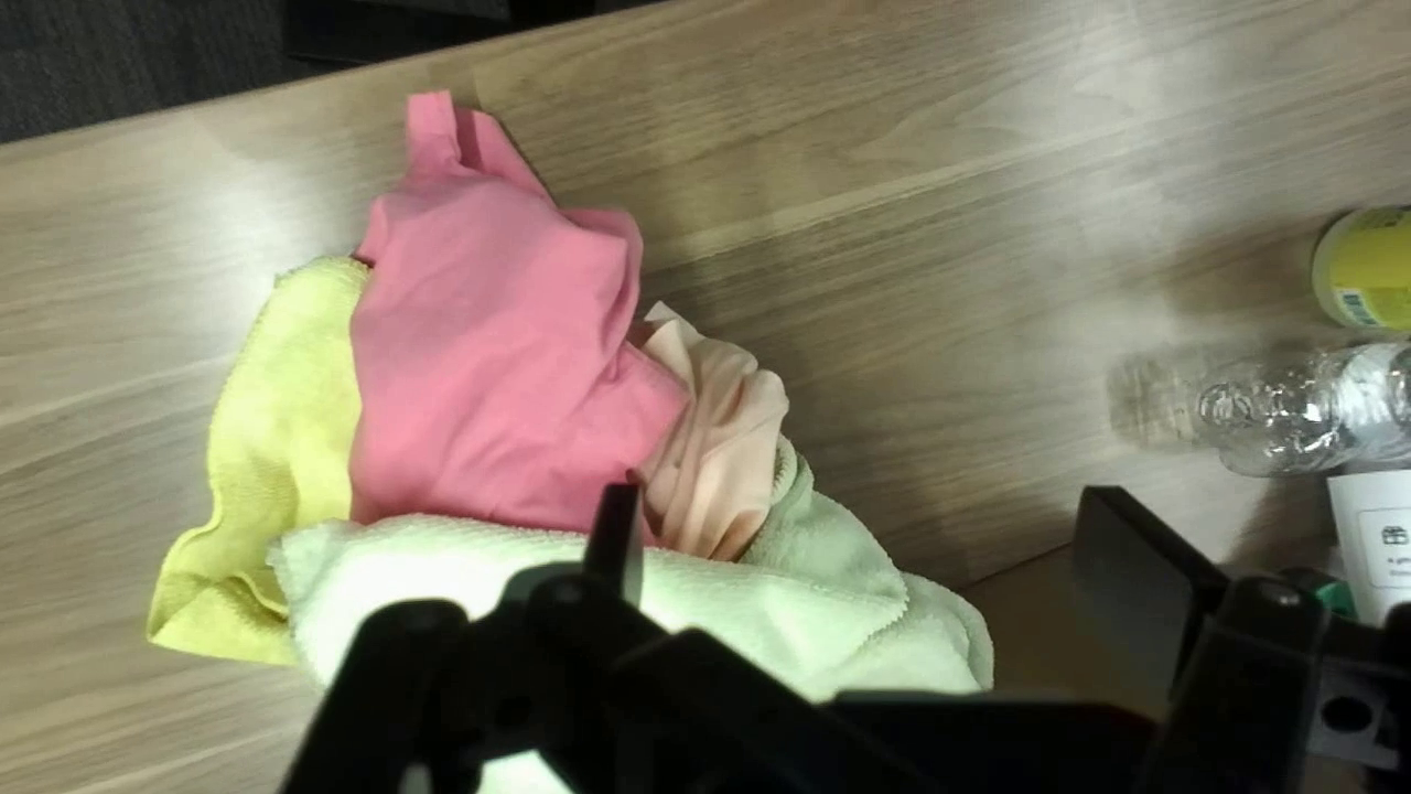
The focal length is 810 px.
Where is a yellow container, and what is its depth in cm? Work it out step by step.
Location: (1367, 269)
Opposite edges: (1360, 210), (1360, 329)
Size in the image = 329 - 210 = 119 px
True size: about 6.6 cm
Distance from the camera = focal length * true size / size in the image = 810 * 6.6 / 119 = 44.9 cm
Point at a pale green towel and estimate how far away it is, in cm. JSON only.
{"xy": [816, 619], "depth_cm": 26.1}
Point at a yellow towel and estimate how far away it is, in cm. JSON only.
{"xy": [275, 442], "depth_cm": 32.4}
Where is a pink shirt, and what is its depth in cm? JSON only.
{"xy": [497, 354], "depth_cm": 25.7}
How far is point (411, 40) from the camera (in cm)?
101.2
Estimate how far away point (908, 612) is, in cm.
28.9
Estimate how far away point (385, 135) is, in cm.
36.8
